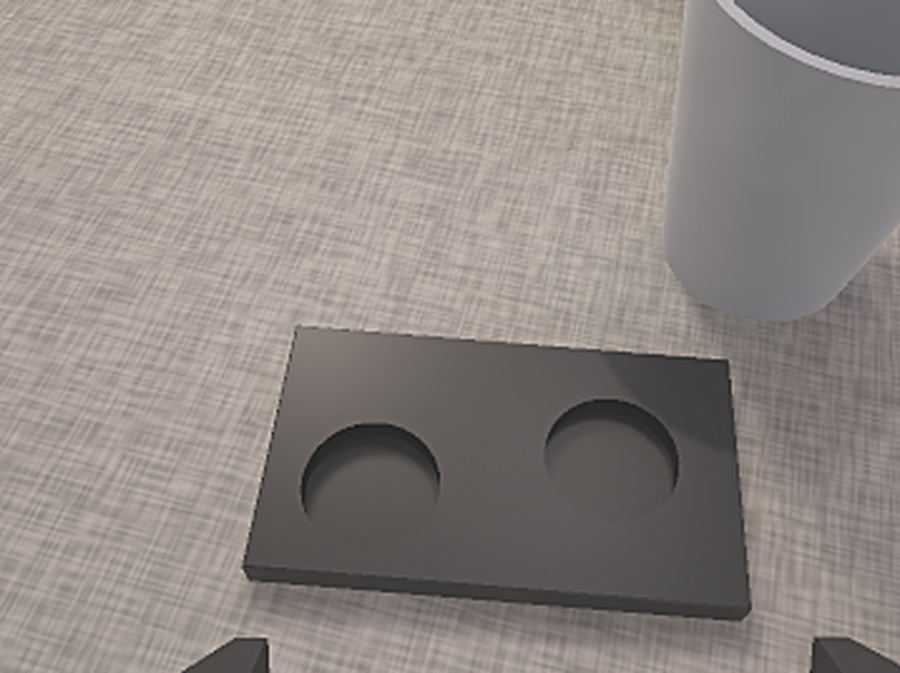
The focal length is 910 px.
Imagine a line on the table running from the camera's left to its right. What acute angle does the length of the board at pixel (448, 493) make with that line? 5 degrees
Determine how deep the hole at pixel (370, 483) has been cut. 0.7 cm
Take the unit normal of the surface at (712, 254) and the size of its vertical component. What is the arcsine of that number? 7 degrees
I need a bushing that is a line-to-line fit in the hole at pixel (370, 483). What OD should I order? 3.1 cm
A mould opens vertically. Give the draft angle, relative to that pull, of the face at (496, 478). 90 degrees
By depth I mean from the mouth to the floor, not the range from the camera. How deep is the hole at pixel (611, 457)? 0.6 cm
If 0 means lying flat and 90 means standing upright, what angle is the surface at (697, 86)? 83 degrees
